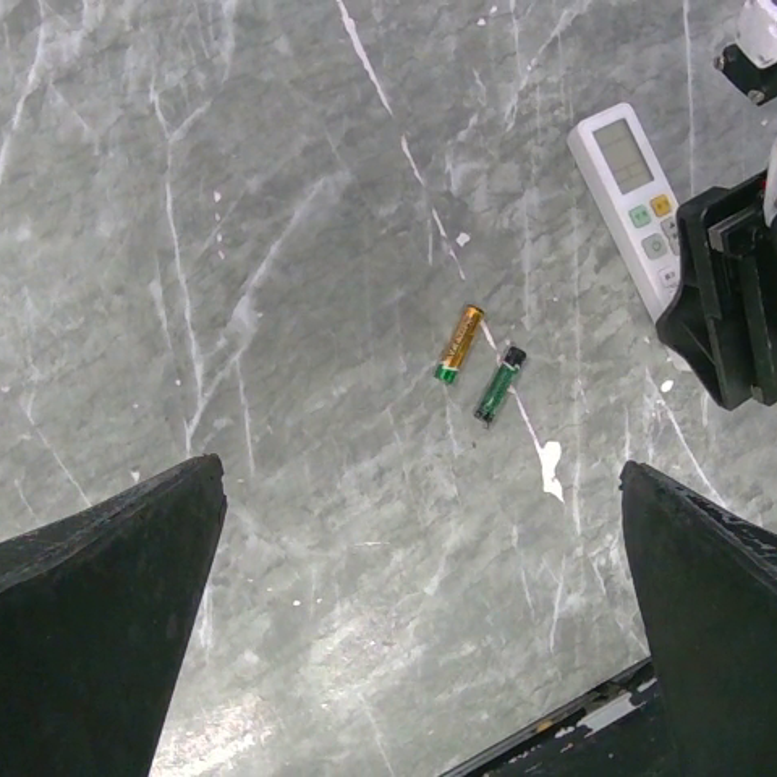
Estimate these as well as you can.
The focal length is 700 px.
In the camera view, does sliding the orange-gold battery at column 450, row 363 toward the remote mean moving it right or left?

Right

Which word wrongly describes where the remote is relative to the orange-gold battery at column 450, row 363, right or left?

Left

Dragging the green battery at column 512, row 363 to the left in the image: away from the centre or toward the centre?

Toward the centre

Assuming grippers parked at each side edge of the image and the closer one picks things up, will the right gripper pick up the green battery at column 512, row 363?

Yes

